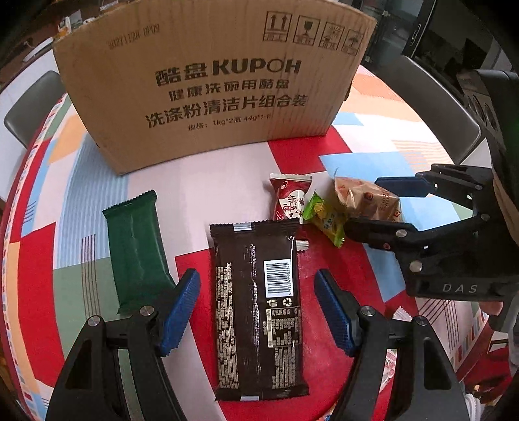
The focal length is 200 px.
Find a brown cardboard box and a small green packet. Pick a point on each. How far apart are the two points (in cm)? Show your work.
Brown cardboard box: pixel (211, 87), depth: about 11.6 cm
Small green packet: pixel (326, 219), depth: about 14.8 cm
Gap in the image plane: about 12.7 cm
Depth gap = 14.8 - 11.6 = 3.2 cm
Straight-line distance = sqrt(gap in the image plane^2 + depth gap^2) = sqrt(12.7^2 + 3.2^2) = 13.1 cm
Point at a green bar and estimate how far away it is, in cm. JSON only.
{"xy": [136, 246], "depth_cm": 13.0}
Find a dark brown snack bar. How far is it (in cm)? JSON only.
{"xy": [258, 311], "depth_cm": 11.2}
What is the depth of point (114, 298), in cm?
12.0
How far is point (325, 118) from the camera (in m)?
0.178
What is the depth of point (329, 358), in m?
0.116
